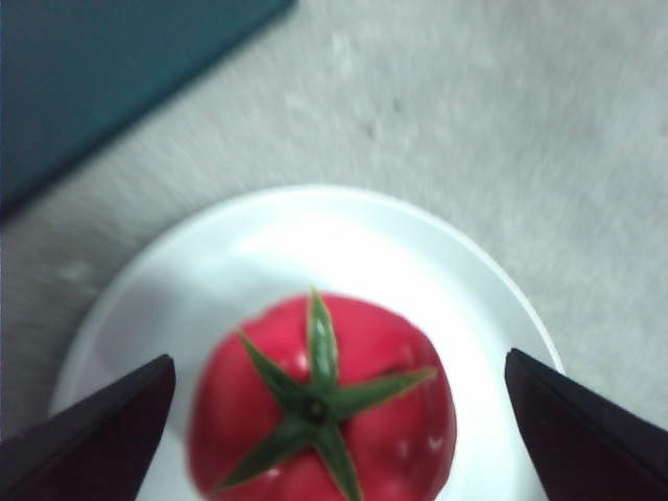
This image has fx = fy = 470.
How far into the scene is the surface at <423, 105>, counting from the camera in inches? Roughly is fine. Reply in plain English.
=> About 10 inches from the camera.
How far back from the lens is the surface at <438, 264> in inches? Roughly is fine. Reply in plain English.
=> Looks like 8 inches.
How far are the surface at <398, 236> and the surface at <57, 54> from each other in inches? Roughly is fine. Reply in plain English.
=> ~7 inches
Compare the depth of the surface at <118, 352> and the surface at <57, 54>. Which is farther? Reply in plain English.
=> My answer is the surface at <57, 54>.
what depth is the surface at <398, 236> at
Report lengths in inches. Roughly is fine. Reply in plain English.
=> It's 8 inches away.
What's the length of the vector from the surface at <320, 139> to the surface at <118, 352> in inches? Roughly is fine. Reply in plain English.
=> Estimated: 5 inches.
Camera-to-surface at <320, 139> range in inches? Roughly is fine. Reply in plain English.
=> I'd estimate 9 inches.
Compute the depth of the surface at <17, 48> in camera coordinates. Report lengths in inches. Roughly is fine. Reply in plain English.
=> It's about 9 inches away.
